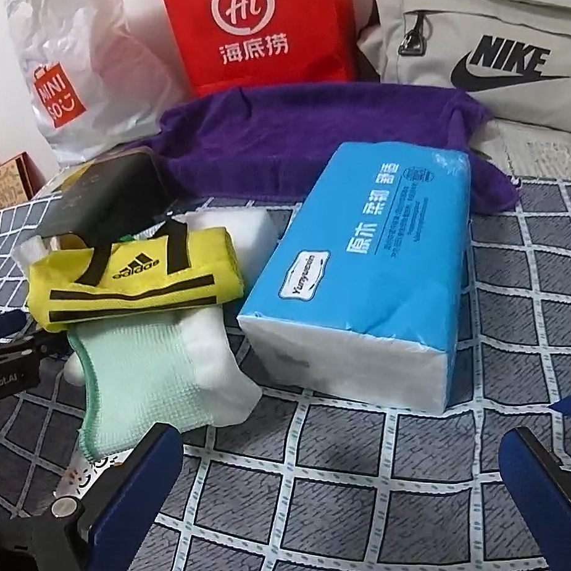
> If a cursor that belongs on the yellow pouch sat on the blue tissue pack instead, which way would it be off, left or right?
right
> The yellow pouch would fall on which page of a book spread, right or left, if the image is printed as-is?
left
